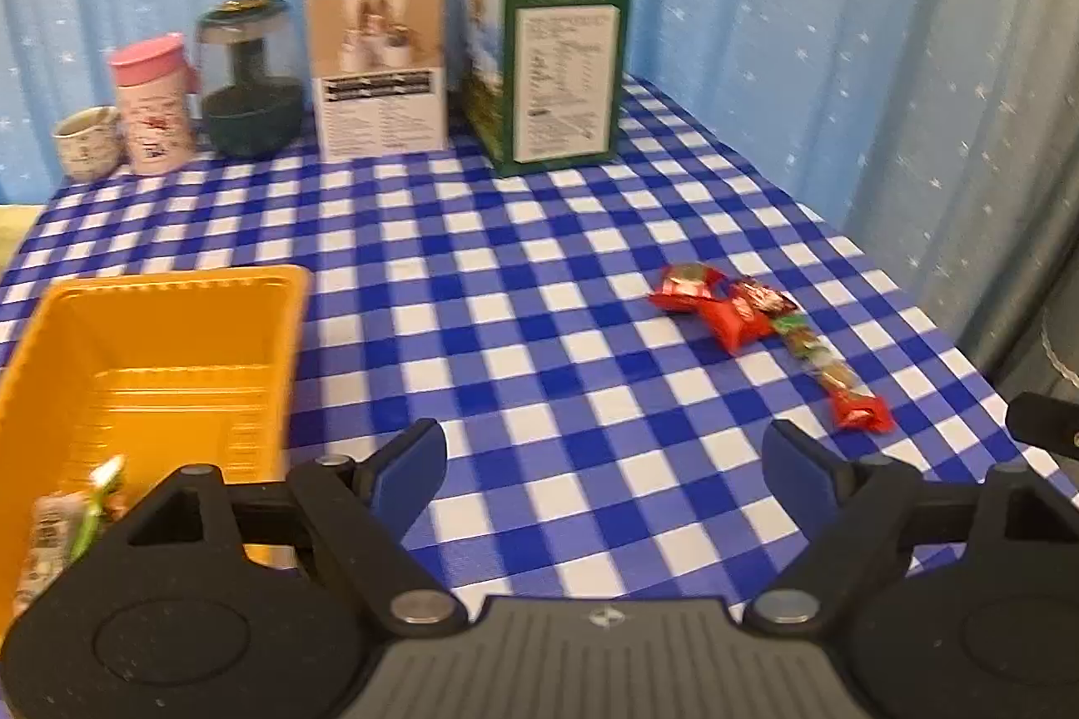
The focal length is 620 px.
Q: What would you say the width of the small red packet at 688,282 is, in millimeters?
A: 43 mm.
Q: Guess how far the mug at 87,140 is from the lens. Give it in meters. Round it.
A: 0.50 m.
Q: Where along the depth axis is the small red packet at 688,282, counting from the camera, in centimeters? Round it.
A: 45 cm.
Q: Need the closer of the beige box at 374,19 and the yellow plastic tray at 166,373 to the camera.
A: The yellow plastic tray.
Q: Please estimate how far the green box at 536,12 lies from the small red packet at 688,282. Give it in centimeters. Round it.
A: 27 cm.
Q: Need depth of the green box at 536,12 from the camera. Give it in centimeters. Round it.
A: 50 cm.
